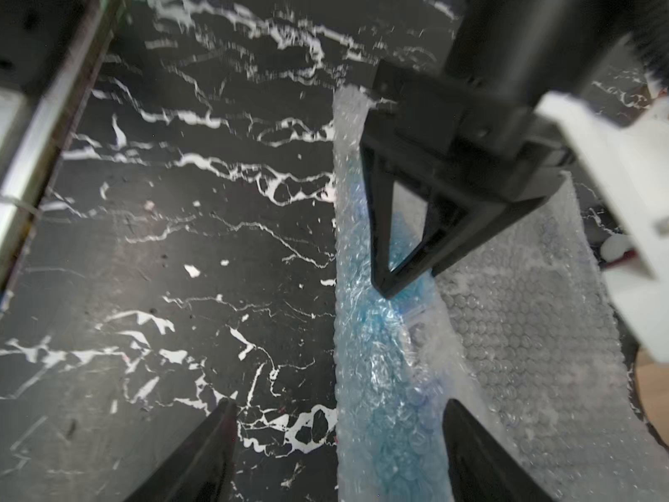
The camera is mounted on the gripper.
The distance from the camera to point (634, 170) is 9 centimetres.
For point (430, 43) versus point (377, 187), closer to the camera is point (377, 187).
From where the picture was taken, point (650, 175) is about 9 centimetres away.
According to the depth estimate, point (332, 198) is 23 centimetres from the camera.
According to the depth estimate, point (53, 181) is 18 centimetres from the camera.
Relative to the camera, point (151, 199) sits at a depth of 19 centimetres.
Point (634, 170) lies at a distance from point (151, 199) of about 24 centimetres.
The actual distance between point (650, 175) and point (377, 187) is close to 10 centimetres.
